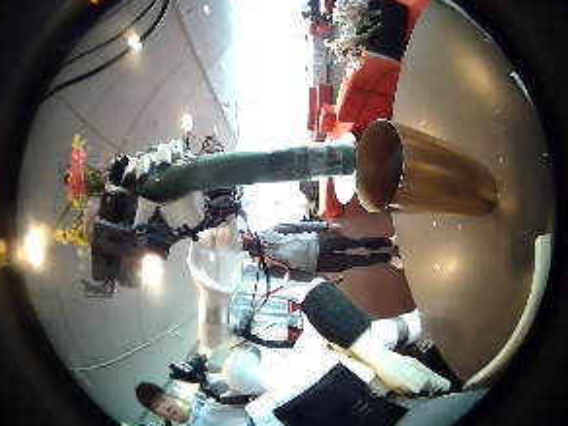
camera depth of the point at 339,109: 1.289 m
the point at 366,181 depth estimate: 0.185 m
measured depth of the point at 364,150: 0.171 m
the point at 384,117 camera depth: 1.248 m
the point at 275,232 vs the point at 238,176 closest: the point at 238,176
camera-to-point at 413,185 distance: 0.101 m
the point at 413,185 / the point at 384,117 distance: 1.853 m
